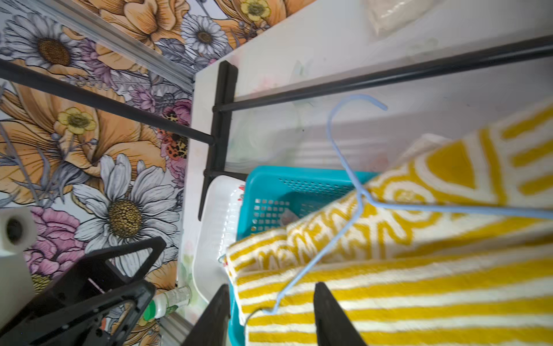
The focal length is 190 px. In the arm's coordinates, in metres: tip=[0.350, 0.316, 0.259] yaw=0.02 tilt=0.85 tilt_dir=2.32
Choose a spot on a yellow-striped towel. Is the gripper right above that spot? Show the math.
Yellow-striped towel: at (429, 278)
Spot straight below the gripper: (346, 250)
Offset right in the image: about 0.062 m
Offset up in the image: about -0.005 m
Image right, in the arm's axes = (cos(yaw), sin(yaw)) = (cos(0.02), sin(0.02)) = (1.000, 0.020)
Image up, in the arm's axes = (-sin(yaw), cos(yaw)) = (-0.020, 1.000)
Move = offset right * image right + offset up * image up = 0.062 * (1.000, 0.020) + (-0.005) * (-0.020, 1.000) = (0.062, -0.004) m
New position = tip + move = (0.350, 0.316) + (0.062, -0.004) = (0.412, 0.312) m
Distance to move = sqrt(0.062^2 + (-0.004)^2) = 0.062 m
Lined up (within 0.02 m)? 0.062 >= 0.02, so no
